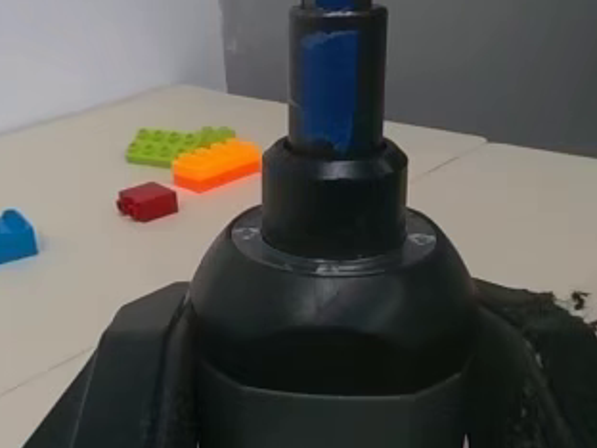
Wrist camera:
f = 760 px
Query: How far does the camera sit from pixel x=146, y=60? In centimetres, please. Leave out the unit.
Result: 85.2
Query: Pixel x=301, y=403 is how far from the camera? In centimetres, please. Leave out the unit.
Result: 7.7
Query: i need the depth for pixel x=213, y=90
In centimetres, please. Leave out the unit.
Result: 86.6
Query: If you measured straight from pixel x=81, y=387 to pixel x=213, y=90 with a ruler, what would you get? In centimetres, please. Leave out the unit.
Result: 81.6
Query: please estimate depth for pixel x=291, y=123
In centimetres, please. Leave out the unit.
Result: 8.0
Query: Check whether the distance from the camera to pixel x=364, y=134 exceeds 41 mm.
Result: yes
